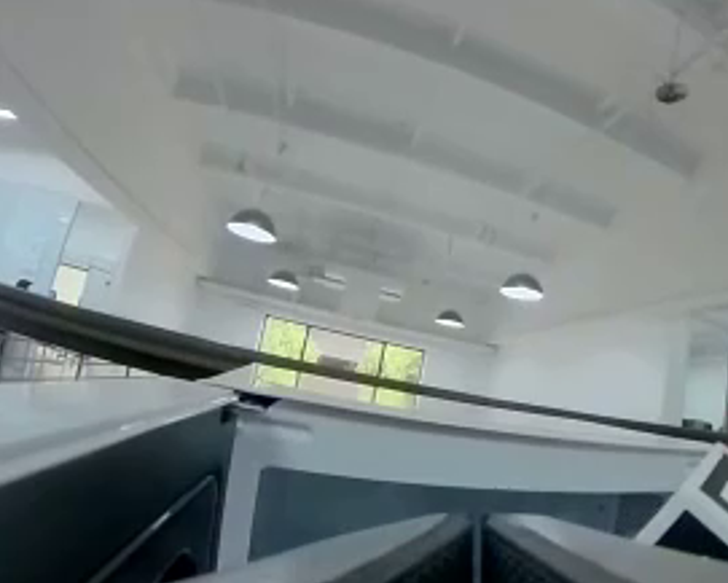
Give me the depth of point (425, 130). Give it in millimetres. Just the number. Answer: 4345
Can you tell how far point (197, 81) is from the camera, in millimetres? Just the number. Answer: 4505
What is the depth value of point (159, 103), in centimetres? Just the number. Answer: 466.3
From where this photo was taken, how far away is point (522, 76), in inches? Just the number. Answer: 124.3
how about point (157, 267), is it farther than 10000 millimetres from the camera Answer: no
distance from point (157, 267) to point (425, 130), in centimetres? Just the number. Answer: 441.4
